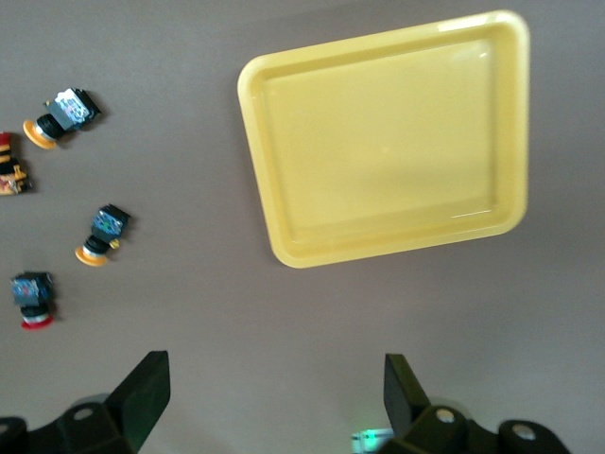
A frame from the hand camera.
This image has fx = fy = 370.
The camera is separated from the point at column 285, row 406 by 602 millimeters.
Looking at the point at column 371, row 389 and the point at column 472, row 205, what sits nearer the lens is the point at column 472, row 205.
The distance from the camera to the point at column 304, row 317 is 549 millimeters.
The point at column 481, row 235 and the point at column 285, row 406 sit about 409 millimeters from each other.
